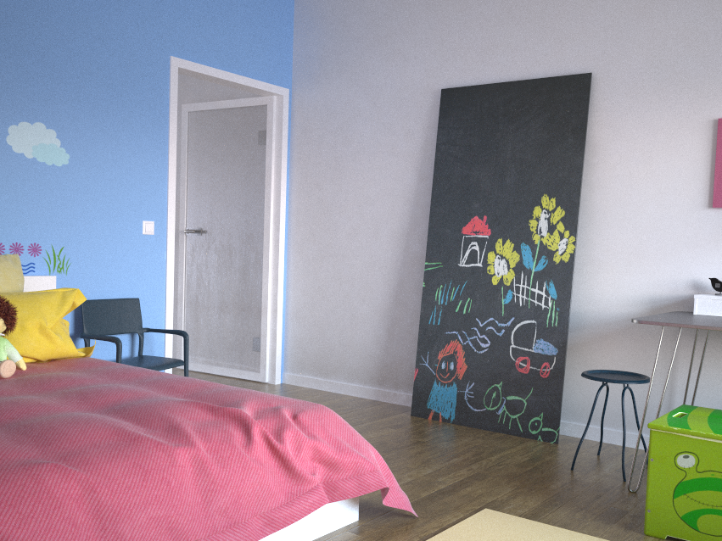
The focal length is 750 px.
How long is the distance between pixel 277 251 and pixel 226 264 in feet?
1.62

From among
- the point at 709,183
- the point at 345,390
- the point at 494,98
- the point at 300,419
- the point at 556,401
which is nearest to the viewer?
the point at 300,419

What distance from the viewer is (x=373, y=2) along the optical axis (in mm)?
5017

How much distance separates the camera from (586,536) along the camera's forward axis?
2.66 m

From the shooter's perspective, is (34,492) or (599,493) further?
(599,493)

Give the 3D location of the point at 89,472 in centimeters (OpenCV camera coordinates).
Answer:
(-70, 52, 196)

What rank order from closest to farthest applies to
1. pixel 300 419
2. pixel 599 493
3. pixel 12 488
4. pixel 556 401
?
pixel 12 488 < pixel 300 419 < pixel 599 493 < pixel 556 401

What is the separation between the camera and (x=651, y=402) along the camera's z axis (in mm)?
3902

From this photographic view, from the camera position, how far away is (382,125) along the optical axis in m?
4.98

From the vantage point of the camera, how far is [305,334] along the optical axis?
5396 mm

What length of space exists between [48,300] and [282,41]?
2.78m

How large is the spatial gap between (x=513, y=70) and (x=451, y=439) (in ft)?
7.06

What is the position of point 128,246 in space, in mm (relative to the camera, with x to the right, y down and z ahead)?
(-1357, -140, 4448)

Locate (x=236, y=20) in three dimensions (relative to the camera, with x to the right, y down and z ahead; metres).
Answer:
(-0.82, -1.64, 5.03)

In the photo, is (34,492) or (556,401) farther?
(556,401)

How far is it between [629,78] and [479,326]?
1572 millimetres

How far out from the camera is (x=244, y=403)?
260 cm

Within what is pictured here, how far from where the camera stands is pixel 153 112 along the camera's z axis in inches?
179

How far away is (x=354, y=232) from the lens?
512 cm

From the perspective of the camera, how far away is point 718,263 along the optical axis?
3.70 meters

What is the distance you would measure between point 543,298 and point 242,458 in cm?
233

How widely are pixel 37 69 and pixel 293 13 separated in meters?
2.05

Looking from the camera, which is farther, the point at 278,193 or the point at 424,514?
the point at 278,193
